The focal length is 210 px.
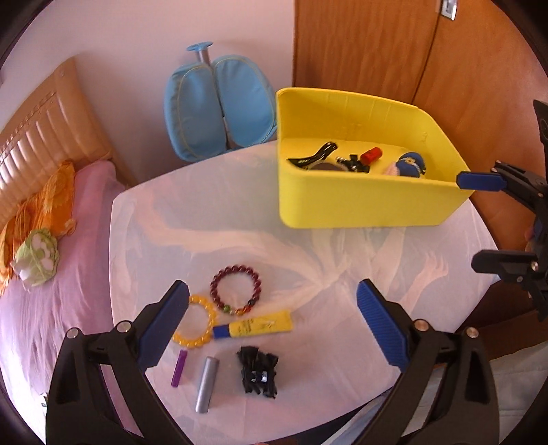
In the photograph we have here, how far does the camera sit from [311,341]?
0.237 m

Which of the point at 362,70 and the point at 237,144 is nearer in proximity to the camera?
the point at 362,70

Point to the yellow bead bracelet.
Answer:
(199, 325)

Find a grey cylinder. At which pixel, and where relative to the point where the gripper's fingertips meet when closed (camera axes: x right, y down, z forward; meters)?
(206,384), offset (-0.081, 0.164, 0.065)

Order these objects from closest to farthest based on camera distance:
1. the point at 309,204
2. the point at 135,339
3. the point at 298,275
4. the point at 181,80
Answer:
the point at 135,339 < the point at 309,204 < the point at 298,275 < the point at 181,80

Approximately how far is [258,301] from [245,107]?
0.695 metres

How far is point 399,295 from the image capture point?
10.20 inches

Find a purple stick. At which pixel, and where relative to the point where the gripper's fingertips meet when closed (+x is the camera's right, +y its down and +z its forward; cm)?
(180, 368), offset (-12.1, 15.6, 8.0)

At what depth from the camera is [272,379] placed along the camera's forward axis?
0.198m

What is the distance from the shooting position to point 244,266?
28.4cm

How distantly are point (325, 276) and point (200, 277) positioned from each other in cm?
17.7

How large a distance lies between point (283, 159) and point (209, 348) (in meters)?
0.253

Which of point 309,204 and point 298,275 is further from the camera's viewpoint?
point 298,275

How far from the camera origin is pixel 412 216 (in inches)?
11.20

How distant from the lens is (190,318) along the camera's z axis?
0.827ft

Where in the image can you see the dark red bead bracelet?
(235, 290)

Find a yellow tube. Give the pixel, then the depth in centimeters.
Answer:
[253, 328], 23.5 centimeters

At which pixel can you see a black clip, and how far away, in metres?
(258, 373), 0.198 metres

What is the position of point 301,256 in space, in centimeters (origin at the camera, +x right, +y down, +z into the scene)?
(4.2, 4.5, 29.7)

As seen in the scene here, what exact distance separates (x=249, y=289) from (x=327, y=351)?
0.443 ft

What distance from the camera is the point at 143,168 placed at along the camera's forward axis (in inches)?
43.28

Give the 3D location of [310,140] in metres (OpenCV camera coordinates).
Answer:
(0.082, -0.179, 0.418)

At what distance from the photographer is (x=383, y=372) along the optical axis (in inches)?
8.04
